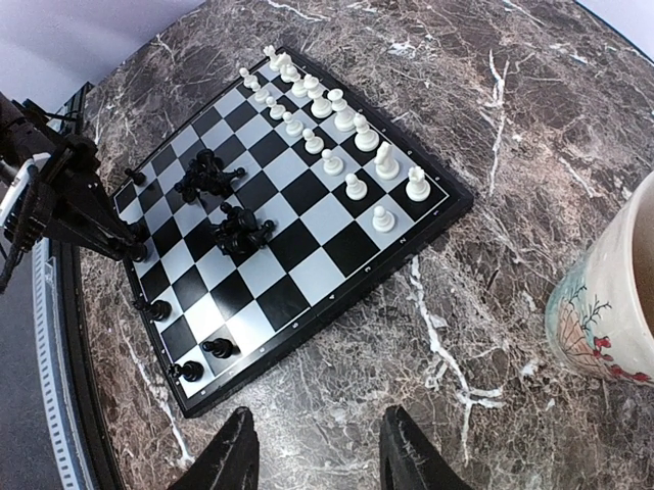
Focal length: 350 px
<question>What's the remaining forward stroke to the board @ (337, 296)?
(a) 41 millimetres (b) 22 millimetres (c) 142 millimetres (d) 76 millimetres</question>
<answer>(c) 142 millimetres</answer>
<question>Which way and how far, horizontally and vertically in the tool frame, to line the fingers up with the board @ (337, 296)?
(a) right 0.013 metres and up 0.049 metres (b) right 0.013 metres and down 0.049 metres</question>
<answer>(b) right 0.013 metres and down 0.049 metres</answer>
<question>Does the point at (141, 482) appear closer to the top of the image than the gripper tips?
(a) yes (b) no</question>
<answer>(b) no</answer>
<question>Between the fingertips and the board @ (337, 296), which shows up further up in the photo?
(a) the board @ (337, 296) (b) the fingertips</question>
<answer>(a) the board @ (337, 296)</answer>
